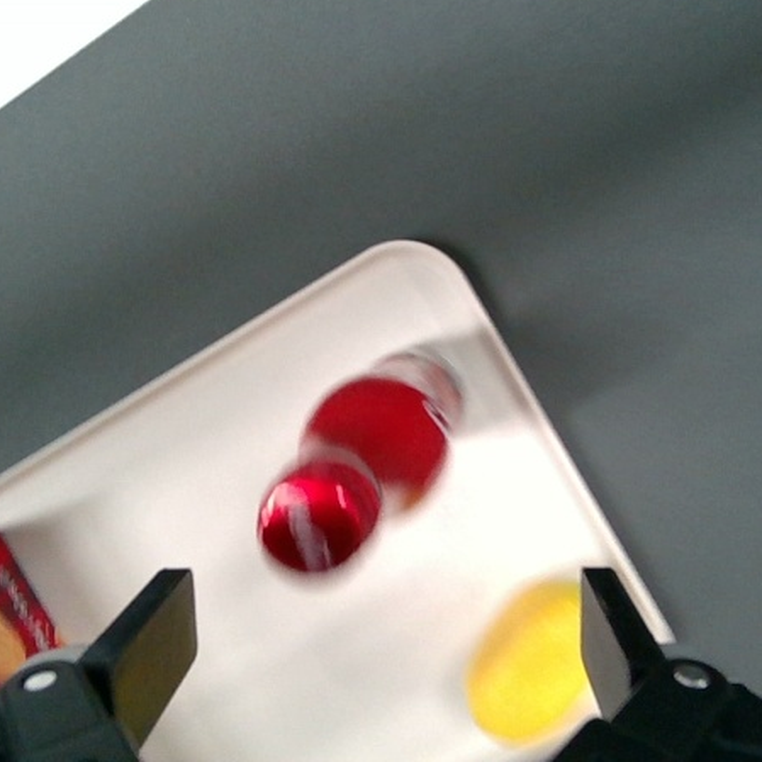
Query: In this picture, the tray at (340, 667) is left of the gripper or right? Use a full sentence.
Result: For alignment with the tray at (340, 667), the direction of travel is left.
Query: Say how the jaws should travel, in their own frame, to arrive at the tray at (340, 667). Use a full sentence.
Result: In gripper coordinates, the offset from the fingertips to the tray at (340, 667) is 3 centimetres left, 14 centimetres down and 18 centimetres forward.
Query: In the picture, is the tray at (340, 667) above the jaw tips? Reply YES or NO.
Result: NO.
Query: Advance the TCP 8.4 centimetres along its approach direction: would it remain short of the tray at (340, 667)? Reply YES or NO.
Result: YES
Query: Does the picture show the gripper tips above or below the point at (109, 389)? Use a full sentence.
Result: In the picture, the gripper tips are below the point at (109, 389).
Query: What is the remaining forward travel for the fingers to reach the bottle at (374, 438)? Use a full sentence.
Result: For the fingertips to be even with the bottle at (374, 438), the arm must advance 7 centimetres.
